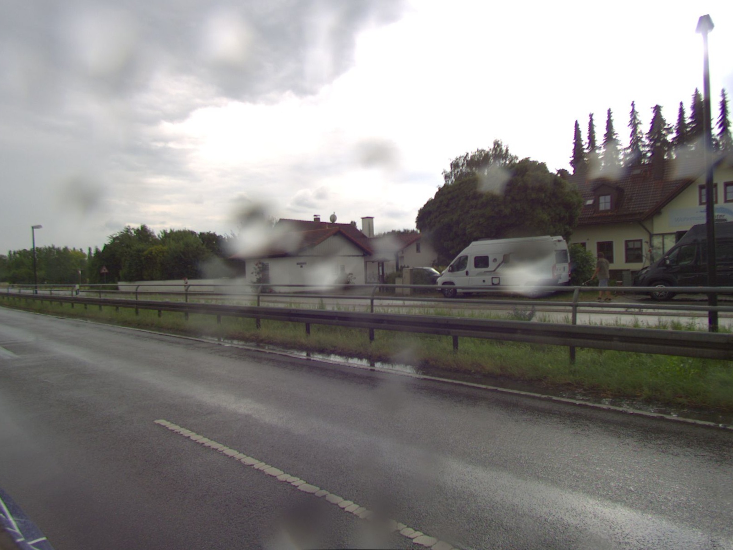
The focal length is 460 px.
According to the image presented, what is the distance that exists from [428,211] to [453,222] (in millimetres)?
2078

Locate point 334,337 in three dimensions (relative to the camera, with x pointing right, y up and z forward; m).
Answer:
(-0.75, -1.43, 10.73)

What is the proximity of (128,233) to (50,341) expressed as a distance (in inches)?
2046

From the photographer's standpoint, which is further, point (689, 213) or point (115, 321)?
point (689, 213)

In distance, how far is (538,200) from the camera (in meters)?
23.2

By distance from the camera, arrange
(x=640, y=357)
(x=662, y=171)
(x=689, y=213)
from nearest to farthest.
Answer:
(x=640, y=357) → (x=689, y=213) → (x=662, y=171)

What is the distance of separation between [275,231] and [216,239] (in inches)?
1109

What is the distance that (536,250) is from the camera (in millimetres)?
19142

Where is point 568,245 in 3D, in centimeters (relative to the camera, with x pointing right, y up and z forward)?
(898, 128, 2041)

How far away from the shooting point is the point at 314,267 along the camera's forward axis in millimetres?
33701

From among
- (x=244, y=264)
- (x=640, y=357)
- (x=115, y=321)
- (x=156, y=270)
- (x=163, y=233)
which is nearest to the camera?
(x=640, y=357)

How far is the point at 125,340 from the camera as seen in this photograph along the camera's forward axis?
11437 millimetres

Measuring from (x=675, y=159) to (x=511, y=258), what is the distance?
64.7 feet

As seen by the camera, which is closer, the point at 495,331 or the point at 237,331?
the point at 495,331

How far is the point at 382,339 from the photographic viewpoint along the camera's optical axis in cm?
1007

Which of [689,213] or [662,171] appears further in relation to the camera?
[662,171]

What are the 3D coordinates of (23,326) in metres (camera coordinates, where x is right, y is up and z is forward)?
(-11.92, -1.73, 15.76)

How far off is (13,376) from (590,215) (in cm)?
3116

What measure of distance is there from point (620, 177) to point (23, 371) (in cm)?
3518

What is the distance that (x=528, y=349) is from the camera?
8170mm

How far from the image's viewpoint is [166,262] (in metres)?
40.0

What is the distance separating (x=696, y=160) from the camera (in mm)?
30152

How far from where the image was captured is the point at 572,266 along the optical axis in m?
20.6
